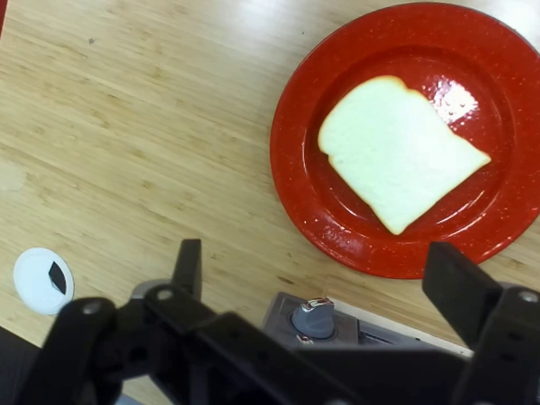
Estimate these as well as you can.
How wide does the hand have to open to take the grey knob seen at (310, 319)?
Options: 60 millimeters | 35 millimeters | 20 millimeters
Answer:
35 millimeters
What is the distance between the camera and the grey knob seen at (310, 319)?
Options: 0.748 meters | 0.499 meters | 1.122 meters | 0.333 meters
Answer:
0.333 meters
